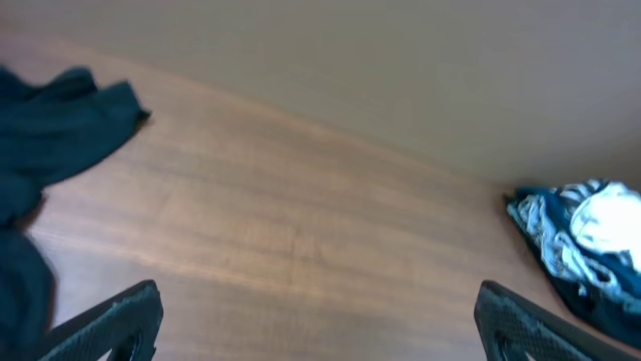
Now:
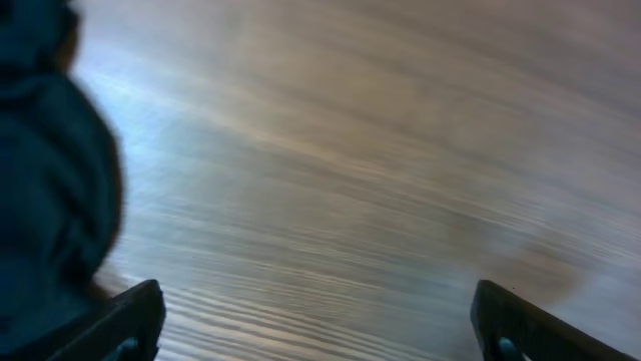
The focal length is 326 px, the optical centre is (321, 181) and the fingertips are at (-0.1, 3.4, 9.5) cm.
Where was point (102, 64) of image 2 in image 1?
[57, 226]
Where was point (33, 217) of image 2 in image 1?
out of view
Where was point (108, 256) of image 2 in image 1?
out of view
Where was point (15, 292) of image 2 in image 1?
out of view
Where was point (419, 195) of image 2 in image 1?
[312, 299]
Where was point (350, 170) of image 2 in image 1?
[257, 286]
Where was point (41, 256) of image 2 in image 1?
out of view
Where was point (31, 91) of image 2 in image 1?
out of view
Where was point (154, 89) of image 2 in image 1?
[98, 240]
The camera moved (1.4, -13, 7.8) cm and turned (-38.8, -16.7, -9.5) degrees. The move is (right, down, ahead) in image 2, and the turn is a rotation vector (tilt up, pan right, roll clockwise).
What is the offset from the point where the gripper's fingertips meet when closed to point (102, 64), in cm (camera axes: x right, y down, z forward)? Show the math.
Match in image 1: (57, 226)
Lens distortion: small
With the camera's turn undone = (57, 226) rotated by (38.8, 16.7, 9.5) degrees = (172, -42)
Parallax in y = -42 - 64 = -106 px
Pixels from centre = -42 - 181 = -223 px
Depth = (focal length × move down - pixels from centre × move ahead) / parallax = (326 × (-13) - (-223) × 7.8) / (-106) = (-4238 - (-1739.4)) / (-106) = -2498.6 / (-106) = 23.6 cm
Right of the camera ≈ -16.1 cm
Down from the camera ≈ -8.6 cm
Offset = (right, down, depth) - fingertips = (-16.1, -8.6, 23.6) - (-0.1, 3.4, 9.5) = (-16.0, -12.0, 14.1) cm
Would closing now pinch that exact spot? no
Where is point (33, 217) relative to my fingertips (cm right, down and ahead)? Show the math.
Match in image 1: out of view, so can't triangulate
Depth by eye ≈ 21.3 cm
Right of the camera ≈ -19.1 cm
Down from the camera ≈ 2.4 cm
Offset = (right, down, depth) - fingertips = (-19.1, 2.4, 21.3) - (-0.1, 3.4, 9.5) = (-19.0, -1.0, 11.8) cm
Would closing now pinch that exact spot? no
